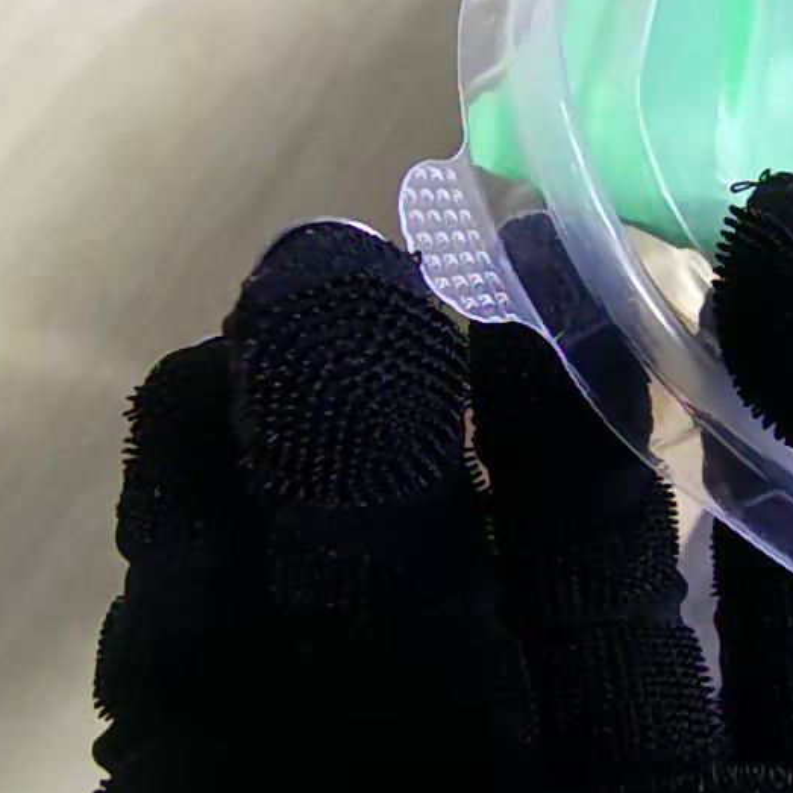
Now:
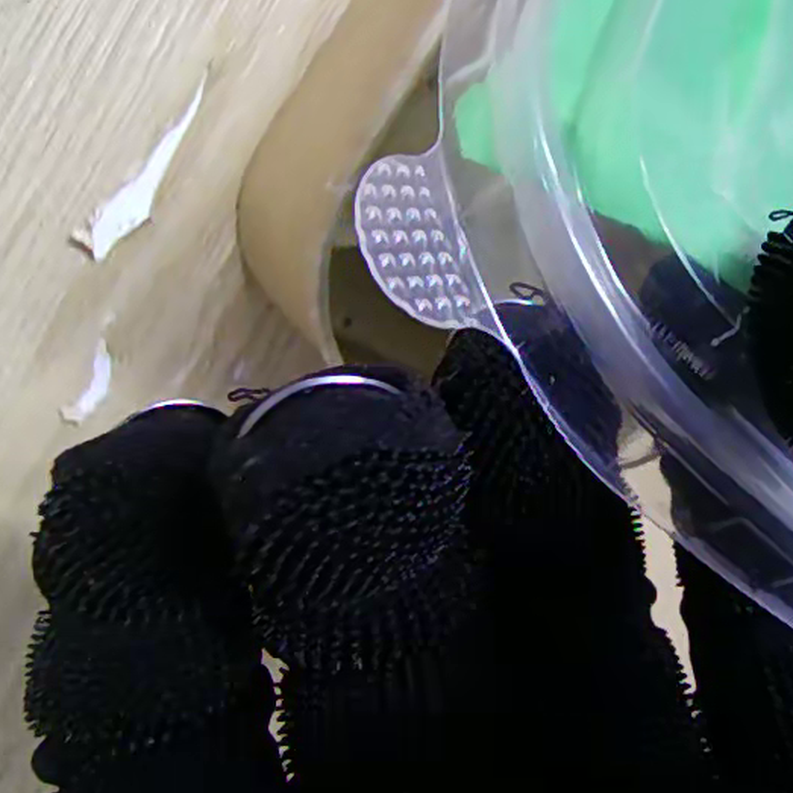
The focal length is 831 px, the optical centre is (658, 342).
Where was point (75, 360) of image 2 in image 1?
hidden
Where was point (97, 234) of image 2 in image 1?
hidden
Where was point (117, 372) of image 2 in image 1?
hidden
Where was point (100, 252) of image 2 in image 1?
hidden
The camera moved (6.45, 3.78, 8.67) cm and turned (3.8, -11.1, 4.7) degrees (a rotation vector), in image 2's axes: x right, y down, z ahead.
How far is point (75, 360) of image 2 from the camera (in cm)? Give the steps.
In image 1: hidden, so can't triangulate
Depth ≈ 15.0 cm
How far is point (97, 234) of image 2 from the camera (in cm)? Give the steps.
In image 1: hidden, so can't triangulate
Depth ≈ 14.6 cm
